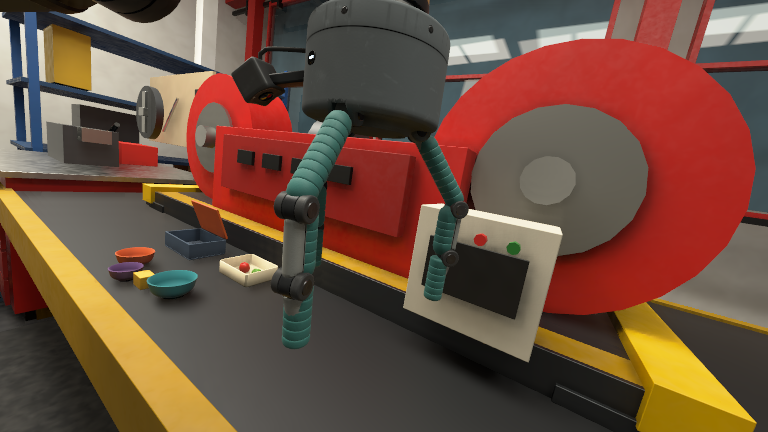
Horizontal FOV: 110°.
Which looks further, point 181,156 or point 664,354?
point 181,156

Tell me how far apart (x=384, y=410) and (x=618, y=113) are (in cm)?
83.4

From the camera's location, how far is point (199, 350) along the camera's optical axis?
0.562m

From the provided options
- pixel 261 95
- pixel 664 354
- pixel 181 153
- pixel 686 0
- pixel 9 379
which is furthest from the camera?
pixel 181 153

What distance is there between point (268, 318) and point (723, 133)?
1.111 m

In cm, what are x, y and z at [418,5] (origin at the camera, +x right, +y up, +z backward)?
(2.2, 13.3, -17.1)

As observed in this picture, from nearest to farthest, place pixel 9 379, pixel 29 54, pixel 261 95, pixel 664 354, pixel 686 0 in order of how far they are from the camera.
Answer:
pixel 261 95, pixel 664 354, pixel 9 379, pixel 29 54, pixel 686 0

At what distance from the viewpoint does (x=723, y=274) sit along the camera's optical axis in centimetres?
317.3

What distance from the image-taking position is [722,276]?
3.178 meters

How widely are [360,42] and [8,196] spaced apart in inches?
87.04

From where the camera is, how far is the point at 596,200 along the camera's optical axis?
26.11 inches

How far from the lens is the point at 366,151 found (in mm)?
865

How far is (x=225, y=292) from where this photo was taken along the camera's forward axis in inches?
31.57

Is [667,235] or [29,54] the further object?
[29,54]

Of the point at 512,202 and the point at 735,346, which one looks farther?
the point at 735,346

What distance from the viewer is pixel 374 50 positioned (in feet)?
0.490

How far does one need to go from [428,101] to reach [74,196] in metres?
2.337

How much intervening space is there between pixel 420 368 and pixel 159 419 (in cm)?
46.7

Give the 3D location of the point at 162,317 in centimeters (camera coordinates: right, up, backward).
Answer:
(-53.0, -24.3, -64.7)

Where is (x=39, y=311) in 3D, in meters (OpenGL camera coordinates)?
(-2.162, -0.599, -1.698)

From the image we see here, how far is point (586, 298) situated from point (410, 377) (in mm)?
502

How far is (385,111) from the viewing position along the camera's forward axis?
0.157 m

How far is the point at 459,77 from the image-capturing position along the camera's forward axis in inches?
139.19
